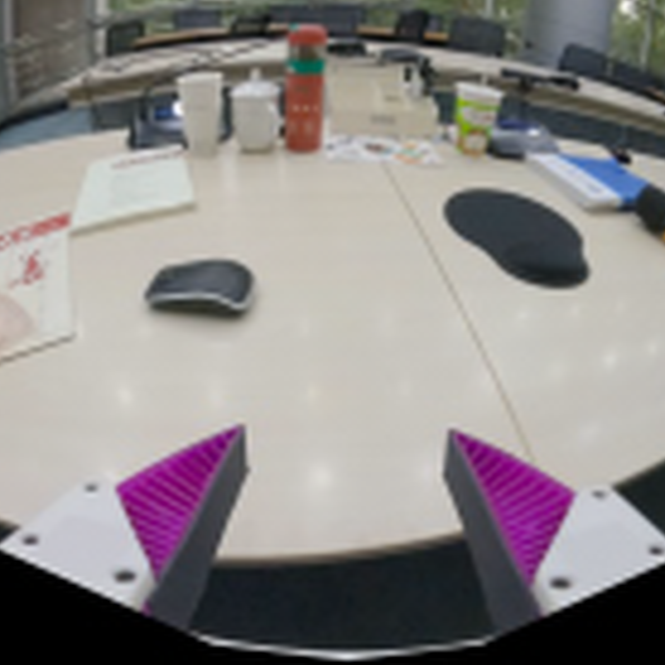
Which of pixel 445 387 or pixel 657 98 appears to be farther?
pixel 657 98

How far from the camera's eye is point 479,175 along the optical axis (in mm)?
663

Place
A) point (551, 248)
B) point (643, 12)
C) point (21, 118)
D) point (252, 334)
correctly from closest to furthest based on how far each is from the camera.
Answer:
point (252, 334)
point (551, 248)
point (21, 118)
point (643, 12)

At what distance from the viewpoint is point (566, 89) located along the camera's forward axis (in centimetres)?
167.9

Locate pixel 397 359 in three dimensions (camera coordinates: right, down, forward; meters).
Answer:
(0.055, 0.023, 0.358)

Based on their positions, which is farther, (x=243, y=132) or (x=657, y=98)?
(x=657, y=98)

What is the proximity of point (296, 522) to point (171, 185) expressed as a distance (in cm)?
49.7

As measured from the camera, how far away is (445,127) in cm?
85.6

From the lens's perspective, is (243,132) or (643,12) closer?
(243,132)

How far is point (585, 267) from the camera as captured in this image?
1.508ft

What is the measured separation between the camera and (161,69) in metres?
1.462

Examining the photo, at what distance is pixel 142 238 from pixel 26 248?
181mm

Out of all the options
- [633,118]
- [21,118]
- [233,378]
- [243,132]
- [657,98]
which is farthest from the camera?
[21,118]

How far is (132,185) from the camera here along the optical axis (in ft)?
1.824

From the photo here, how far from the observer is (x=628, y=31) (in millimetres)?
4335

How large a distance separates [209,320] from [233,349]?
45 mm

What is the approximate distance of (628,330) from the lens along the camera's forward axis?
1.278 feet

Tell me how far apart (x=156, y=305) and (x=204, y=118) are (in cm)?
40.1

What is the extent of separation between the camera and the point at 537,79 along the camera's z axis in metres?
1.618

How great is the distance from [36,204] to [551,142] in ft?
3.359

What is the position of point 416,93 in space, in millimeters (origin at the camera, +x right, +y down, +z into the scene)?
(176, -496, 771)

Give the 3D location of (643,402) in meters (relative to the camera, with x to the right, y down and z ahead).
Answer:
(0.292, 0.078, 0.316)
